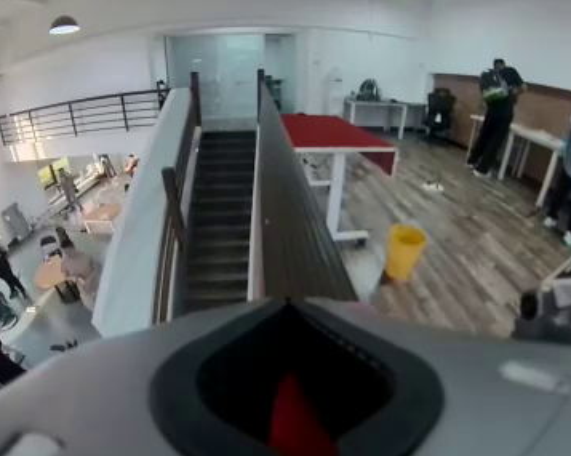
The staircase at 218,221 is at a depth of 135.8 in.
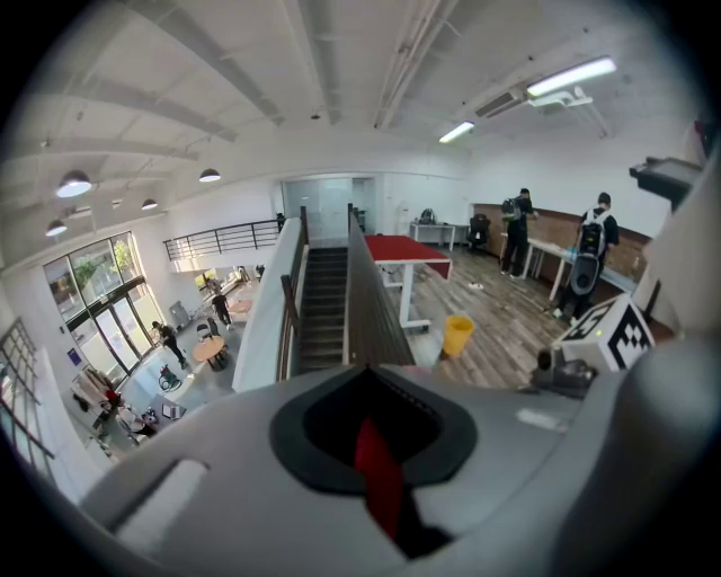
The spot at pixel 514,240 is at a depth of 93.0 in.
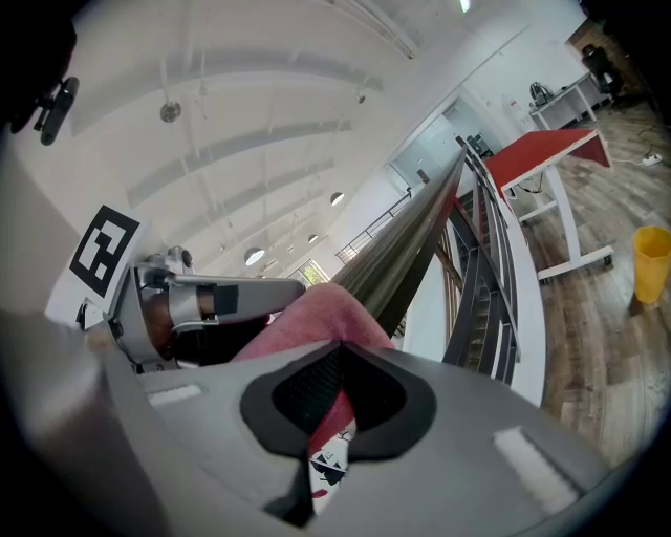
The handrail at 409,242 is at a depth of 6.0 in.
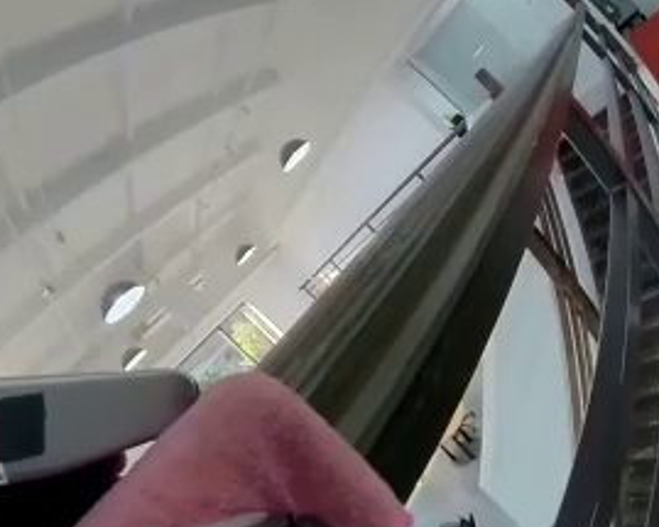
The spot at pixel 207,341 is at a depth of 243.5 in.
